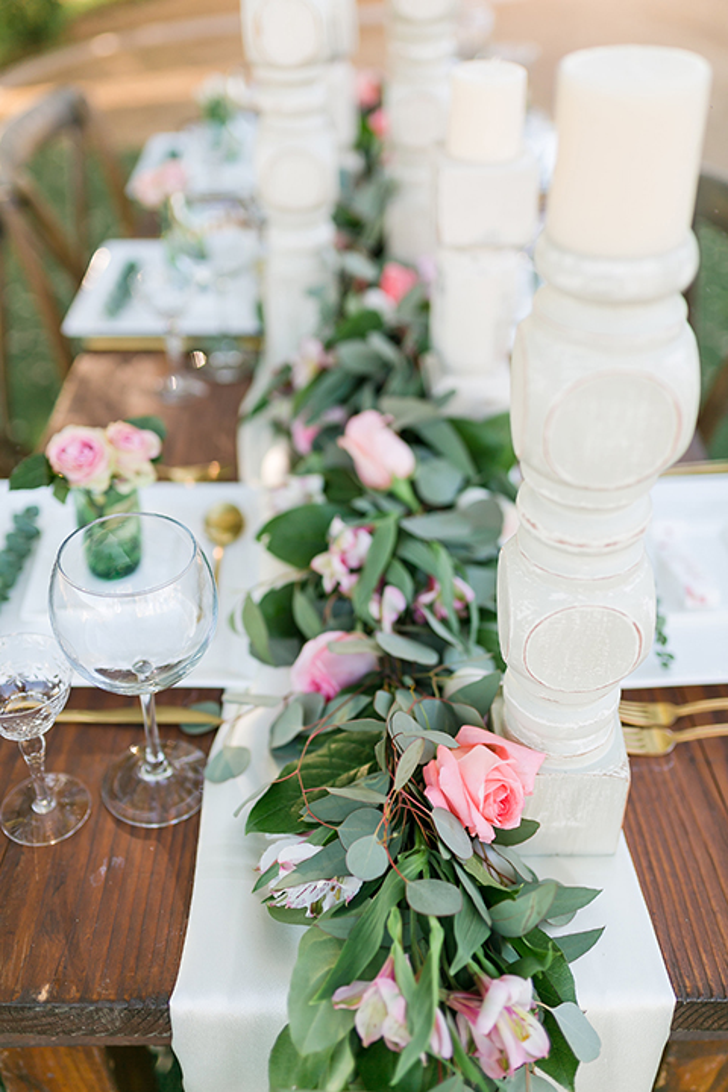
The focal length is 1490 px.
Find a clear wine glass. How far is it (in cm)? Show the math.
Position in the image: (138, 652)
Endpoints: (123, 519), (156, 825)
Apparent size = sqrt((156 - 123)^2 + (825 - 519)^2) = 308 px
Actual size: about 19.9 cm
Distance = focal length * actual size / apparent size = 1490 * 19.9 / 308 = 96.3 cm
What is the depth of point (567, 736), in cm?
93.4
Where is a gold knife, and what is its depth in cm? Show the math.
Position in the image: (137, 716)
Endpoints: (58, 715), (222, 718)
Apparent size = sqrt((222 - 58)^2 + (718 - 715)^2) = 164 px
Actual size: about 12.0 cm
Distance = focal length * actual size / apparent size = 1490 * 12.0 / 164 = 109.0 cm
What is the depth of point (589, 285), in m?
0.760
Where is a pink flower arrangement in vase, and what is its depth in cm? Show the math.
Position in the image: (100, 483)
Endpoints: (88, 426), (117, 578)
Apparent size = sqrt((117 - 88)^2 + (578 - 426)^2) = 155 px
Actual size: about 11.8 cm
Distance = focal length * actual size / apparent size = 1490 * 11.8 / 155 = 113.4 cm
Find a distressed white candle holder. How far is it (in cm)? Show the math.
Position in the image: (590, 517)
Endpoints: (558, 850), (613, 263)
Apparent size = sqrt((613 - 558)^2 + (850 - 263)^2) = 590 px
Actual size: about 32.7 cm
Distance = focal length * actual size / apparent size = 1490 * 32.7 / 590 = 82.6 cm
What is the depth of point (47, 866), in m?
0.990
